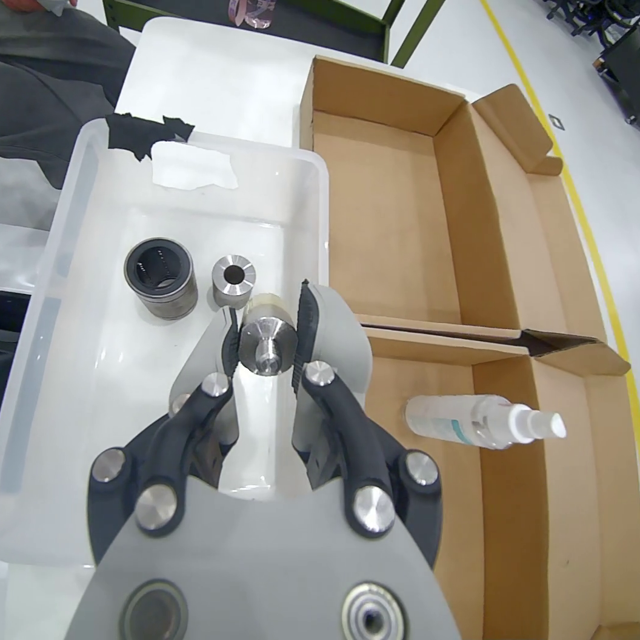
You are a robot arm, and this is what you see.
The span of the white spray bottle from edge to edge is 40 mm.
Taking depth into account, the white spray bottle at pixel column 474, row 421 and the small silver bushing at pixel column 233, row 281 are 227 mm apart.
